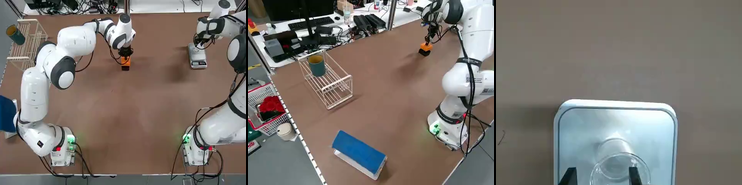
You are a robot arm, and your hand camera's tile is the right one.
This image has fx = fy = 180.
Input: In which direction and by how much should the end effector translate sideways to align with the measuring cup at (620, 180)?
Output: 1.6 cm right or so.
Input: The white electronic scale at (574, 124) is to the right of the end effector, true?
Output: No.
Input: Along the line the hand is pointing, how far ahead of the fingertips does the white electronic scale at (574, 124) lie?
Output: 4.8 cm or so.
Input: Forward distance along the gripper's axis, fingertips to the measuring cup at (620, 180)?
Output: Roughly 4.7 cm ahead of the tips.
